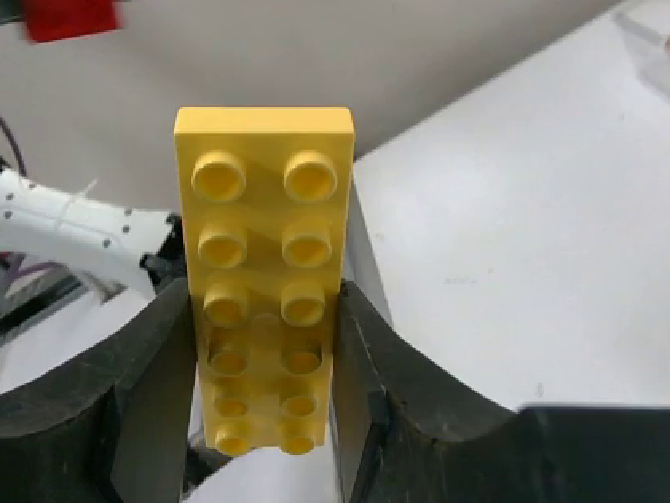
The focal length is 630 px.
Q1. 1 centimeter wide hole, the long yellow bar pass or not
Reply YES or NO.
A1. NO.

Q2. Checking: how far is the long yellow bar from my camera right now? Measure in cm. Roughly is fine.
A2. 13

